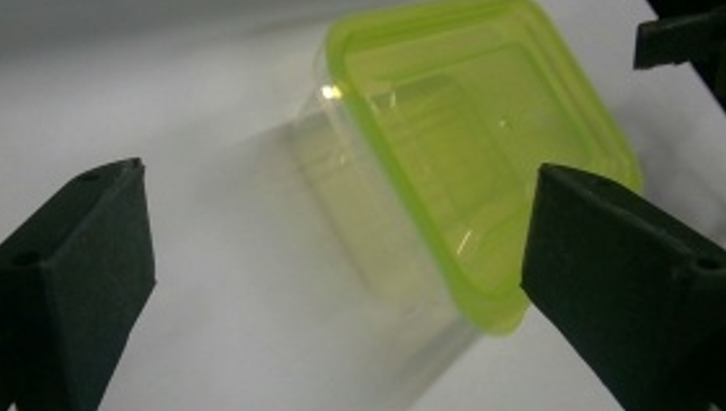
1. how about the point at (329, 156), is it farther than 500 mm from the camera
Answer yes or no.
no
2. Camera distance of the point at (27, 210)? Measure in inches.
5.8
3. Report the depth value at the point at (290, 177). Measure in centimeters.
21.1
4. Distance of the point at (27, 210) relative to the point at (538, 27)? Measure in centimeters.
23.0
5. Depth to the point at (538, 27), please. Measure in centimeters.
27.1
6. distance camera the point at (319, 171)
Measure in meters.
0.221
